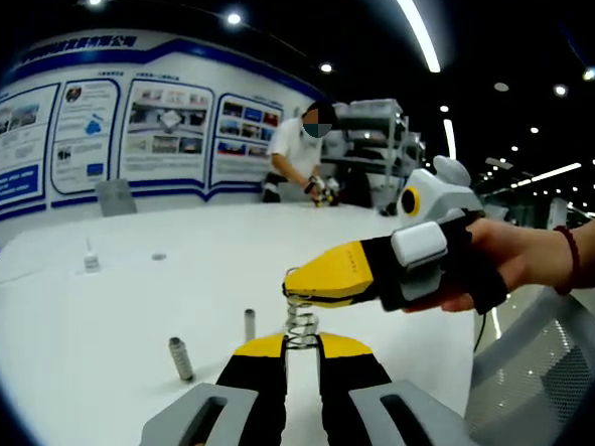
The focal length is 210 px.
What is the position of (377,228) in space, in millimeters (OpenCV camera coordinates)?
(398, 22, 1017)

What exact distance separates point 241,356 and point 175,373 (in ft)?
0.548

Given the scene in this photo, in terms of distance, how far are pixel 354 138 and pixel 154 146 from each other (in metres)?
3.326

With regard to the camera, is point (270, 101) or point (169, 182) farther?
point (270, 101)

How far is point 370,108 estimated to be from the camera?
7.158 feet

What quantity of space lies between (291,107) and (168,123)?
1.745 meters

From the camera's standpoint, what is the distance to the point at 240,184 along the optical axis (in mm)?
2519

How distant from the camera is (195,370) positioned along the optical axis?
167 millimetres

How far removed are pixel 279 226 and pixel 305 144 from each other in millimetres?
975

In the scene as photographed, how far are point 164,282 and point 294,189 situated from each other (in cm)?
135.0

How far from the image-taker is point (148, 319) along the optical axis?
222 mm

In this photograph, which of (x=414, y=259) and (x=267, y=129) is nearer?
(x=414, y=259)

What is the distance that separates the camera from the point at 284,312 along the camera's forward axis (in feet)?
0.991

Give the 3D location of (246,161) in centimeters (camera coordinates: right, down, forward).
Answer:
(-62.6, -75.6, 248.9)

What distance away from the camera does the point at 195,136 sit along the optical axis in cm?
193.2

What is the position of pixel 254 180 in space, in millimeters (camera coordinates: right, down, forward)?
(-551, -543, 2651)

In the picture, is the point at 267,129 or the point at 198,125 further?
the point at 267,129

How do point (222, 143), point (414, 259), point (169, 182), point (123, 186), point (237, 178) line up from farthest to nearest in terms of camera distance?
point (237, 178), point (222, 143), point (169, 182), point (123, 186), point (414, 259)

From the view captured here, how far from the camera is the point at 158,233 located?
0.579 m

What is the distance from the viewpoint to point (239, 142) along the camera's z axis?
2338 millimetres

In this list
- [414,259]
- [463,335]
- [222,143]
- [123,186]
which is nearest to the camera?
[414,259]

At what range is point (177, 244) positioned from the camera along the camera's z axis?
518mm

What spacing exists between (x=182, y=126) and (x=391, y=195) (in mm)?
2365
